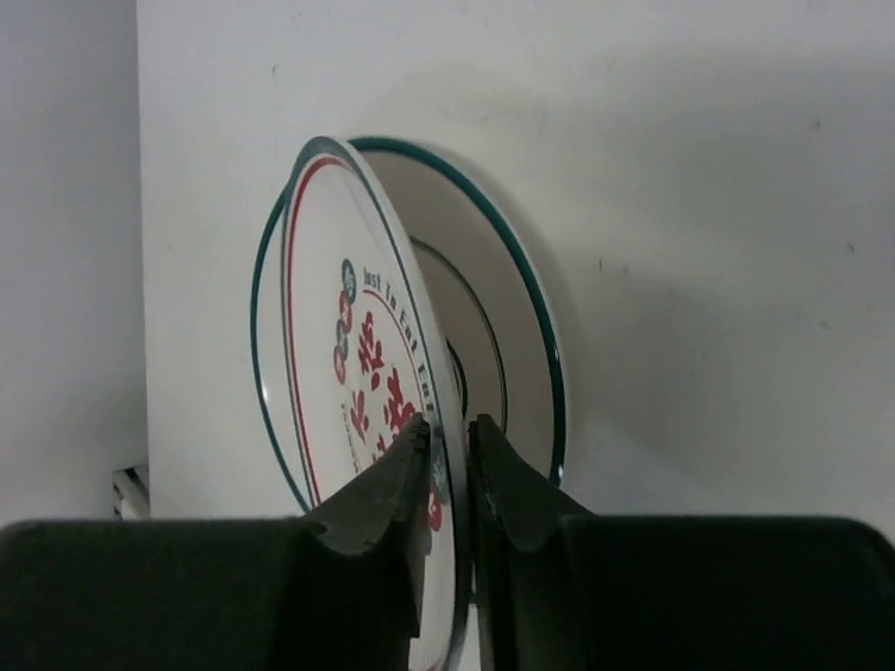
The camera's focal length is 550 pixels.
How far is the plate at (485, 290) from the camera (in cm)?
19.2
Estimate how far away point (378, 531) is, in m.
0.07
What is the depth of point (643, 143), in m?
0.14
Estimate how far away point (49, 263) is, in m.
0.45
